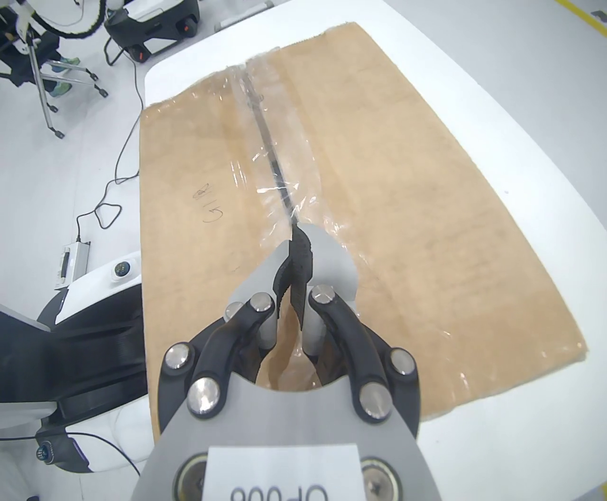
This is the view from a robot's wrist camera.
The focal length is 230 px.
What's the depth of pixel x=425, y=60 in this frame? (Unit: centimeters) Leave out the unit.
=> 38.9
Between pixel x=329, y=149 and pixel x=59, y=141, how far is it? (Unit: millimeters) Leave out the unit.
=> 2305
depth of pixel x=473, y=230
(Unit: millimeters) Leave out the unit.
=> 128
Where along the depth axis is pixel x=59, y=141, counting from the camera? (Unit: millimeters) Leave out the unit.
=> 1529
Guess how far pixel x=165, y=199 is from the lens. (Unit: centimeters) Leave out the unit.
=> 18.7
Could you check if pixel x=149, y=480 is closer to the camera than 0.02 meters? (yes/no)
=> No.
